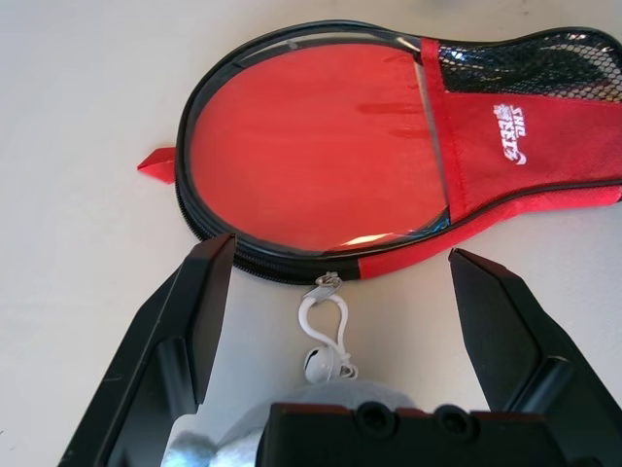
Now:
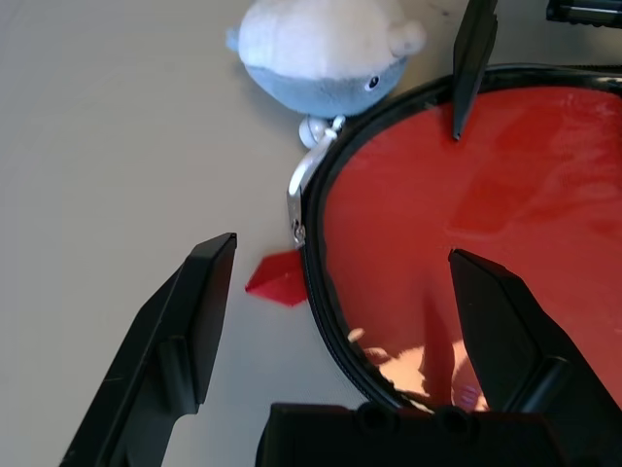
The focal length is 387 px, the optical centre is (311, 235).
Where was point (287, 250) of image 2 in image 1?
[162, 148]
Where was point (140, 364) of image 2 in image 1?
on the gripper
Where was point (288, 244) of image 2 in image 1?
[163, 144]
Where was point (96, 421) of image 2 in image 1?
on the gripper
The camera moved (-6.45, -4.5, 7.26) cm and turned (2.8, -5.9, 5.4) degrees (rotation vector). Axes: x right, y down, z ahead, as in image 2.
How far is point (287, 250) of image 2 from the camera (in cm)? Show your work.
Same point in image 1: (162, 148)
Lens distortion: small
Without the rotation = (162, 148) rotated by (-2.8, 5.9, -5.4) degrees = (201, 182)
Disparity in x = 201 - 287 = -86 px
Pixels from centre = 201 - 311 = -110 px
Depth = (focal length * move right - pixels from centre * move ahead) / disparity = (387 * (-6.45) - (-110) * 7.26) / (-86) = (-2496.15 - (-798.6)) / (-86) = -1697.55 / (-86) = 19.7 cm
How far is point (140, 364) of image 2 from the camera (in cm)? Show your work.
Same point in image 1: it moves with the camera, so can't triangulate
Depth by eye ~ 7.1 cm
